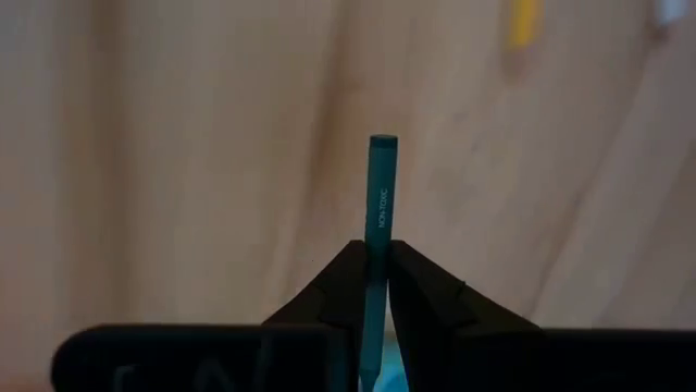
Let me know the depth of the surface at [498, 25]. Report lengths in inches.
It's 5.4 inches away.
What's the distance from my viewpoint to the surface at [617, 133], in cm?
I'd estimate 16.2 centimeters.
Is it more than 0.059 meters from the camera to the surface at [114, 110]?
yes
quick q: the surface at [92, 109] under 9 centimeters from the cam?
no
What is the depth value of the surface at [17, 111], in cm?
Maybe 12.1 centimeters.
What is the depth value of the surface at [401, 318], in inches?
About 3.5 inches.
